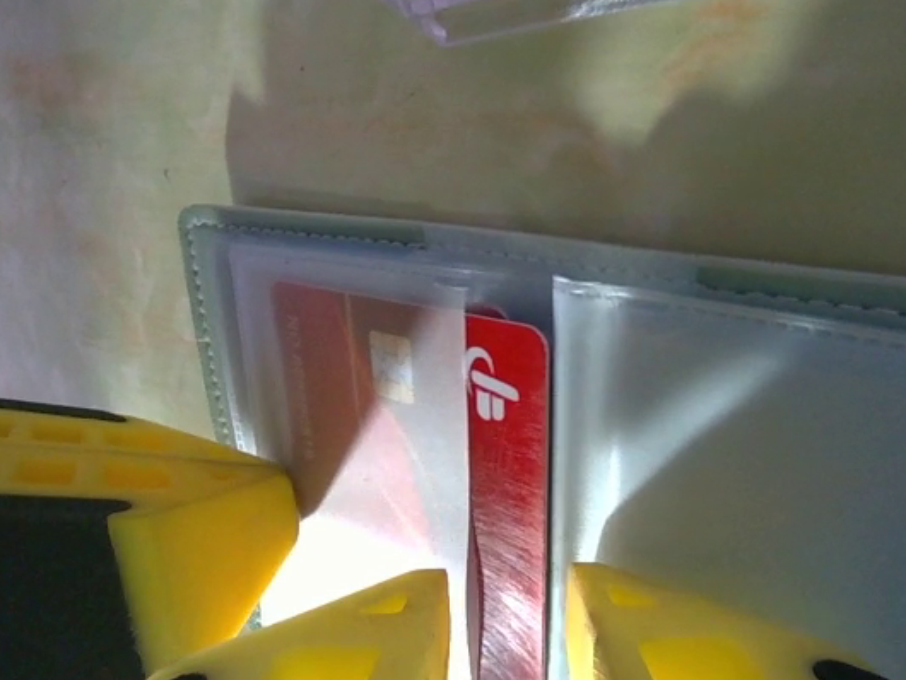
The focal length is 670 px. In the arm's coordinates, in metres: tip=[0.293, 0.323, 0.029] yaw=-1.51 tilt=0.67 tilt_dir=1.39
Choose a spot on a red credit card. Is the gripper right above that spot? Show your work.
Red credit card: at (508, 352)
Where the gripper would land: (538, 570)
Offset right in the picture ≈ -0.005 m
Offset up in the picture ≈ 0.033 m
Picture right, in the arm's axes = (cos(yaw), sin(yaw)) = (cos(-1.51), sin(-1.51)) = (0.061, -0.998)
Picture up, in the arm's axes = (-sin(yaw), cos(yaw)) = (0.998, 0.061)
Move = offset right × picture right + offset up × picture up = -0.005 × (0.061, -0.998) + 0.033 × (0.998, 0.061) = (0.033, 0.007) m
New position = tip + move = (0.293, 0.323) + (0.033, 0.007) = (0.326, 0.330) m
Length of the move = √(0.033² + 0.007²) = 0.034 m
Lined up (within 0.02 m)? 0.034 ≥ 0.02, so no
